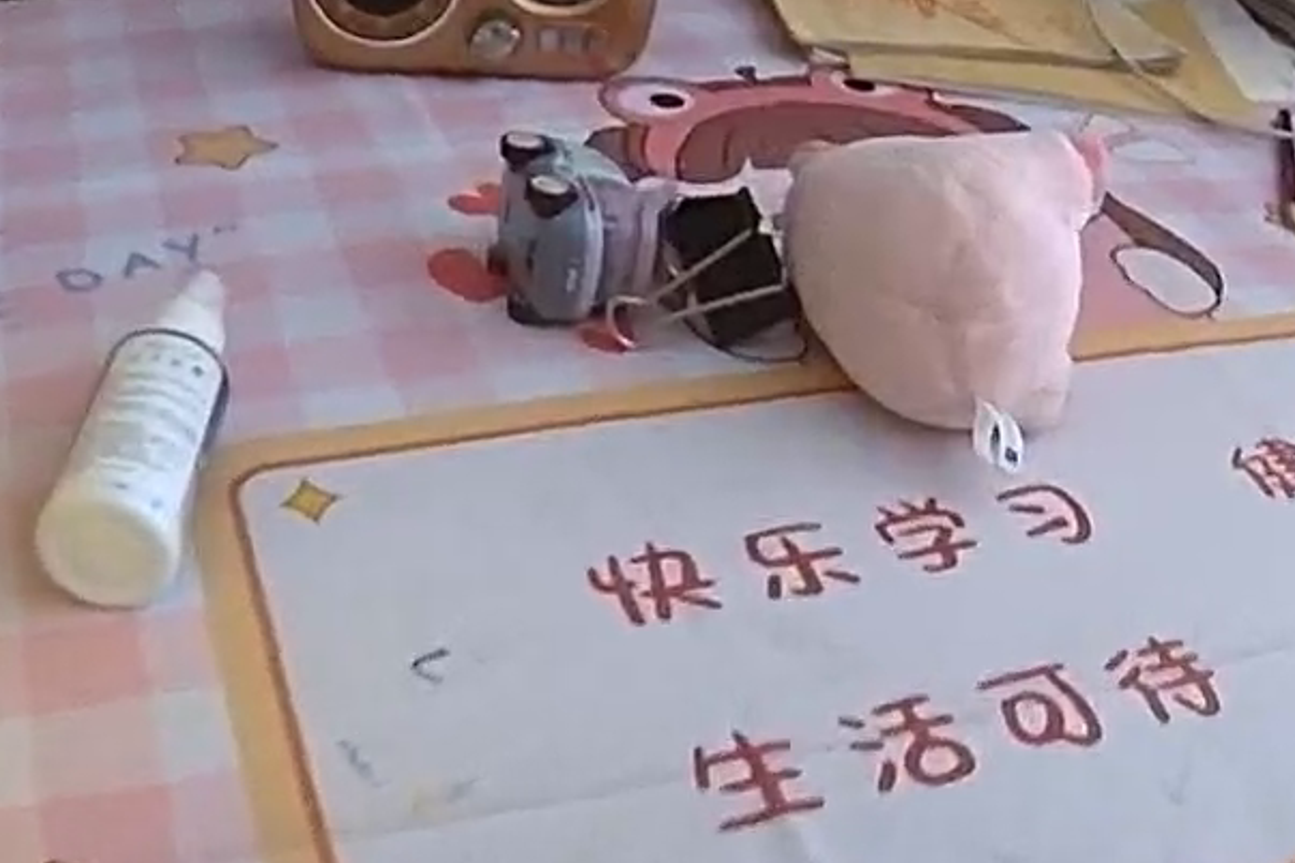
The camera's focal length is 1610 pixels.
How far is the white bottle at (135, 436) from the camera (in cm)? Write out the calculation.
Physical size: about 3.0 cm
Opposite edges: (79, 424), (205, 452)
Size in the image = sqrt((205 - 79)^2 + (452 - 424)^2) = 129 px
Depth = focal length * physical size / size in the image = 1610 * 3.0 / 129 = 37.4 cm
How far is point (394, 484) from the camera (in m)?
0.399
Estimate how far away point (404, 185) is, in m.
0.526
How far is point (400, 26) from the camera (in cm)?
57.9
